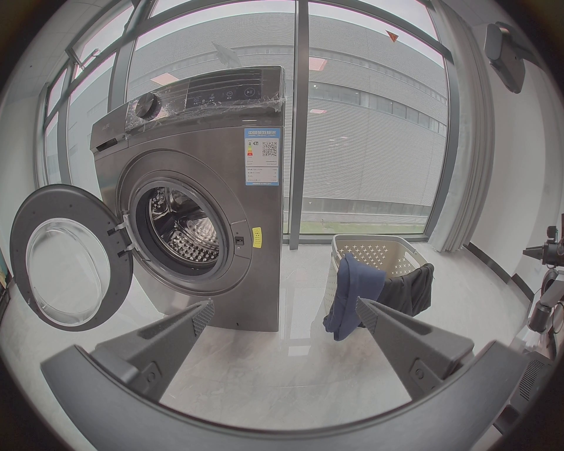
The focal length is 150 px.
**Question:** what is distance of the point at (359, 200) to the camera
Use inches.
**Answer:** 45.1 inches

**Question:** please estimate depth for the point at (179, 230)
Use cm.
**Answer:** 60.0 centimetres

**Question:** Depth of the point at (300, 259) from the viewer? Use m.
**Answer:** 1.039 metres

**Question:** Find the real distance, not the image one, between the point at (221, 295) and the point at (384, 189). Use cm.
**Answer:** 133.5 centimetres

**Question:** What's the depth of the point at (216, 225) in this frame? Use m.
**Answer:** 0.341 metres

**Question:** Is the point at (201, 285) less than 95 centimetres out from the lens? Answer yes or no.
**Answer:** yes

